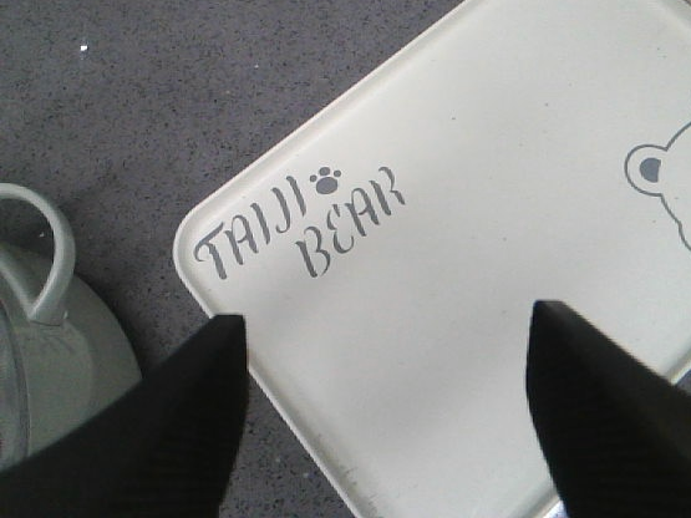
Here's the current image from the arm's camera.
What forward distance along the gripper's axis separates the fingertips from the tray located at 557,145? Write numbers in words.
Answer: twenty-nine centimetres
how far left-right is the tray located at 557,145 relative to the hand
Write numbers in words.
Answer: right twelve centimetres
